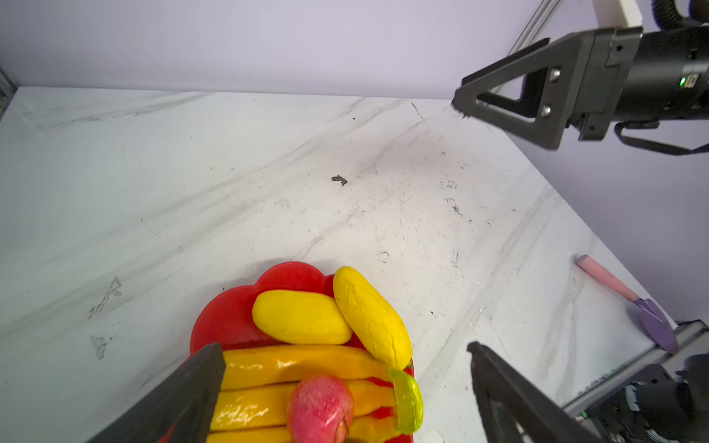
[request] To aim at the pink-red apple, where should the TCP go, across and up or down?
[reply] left: 2 centimeters; down: 14 centimeters
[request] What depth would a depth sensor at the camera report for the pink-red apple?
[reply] 21 centimeters
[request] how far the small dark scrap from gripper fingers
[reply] 42 centimeters
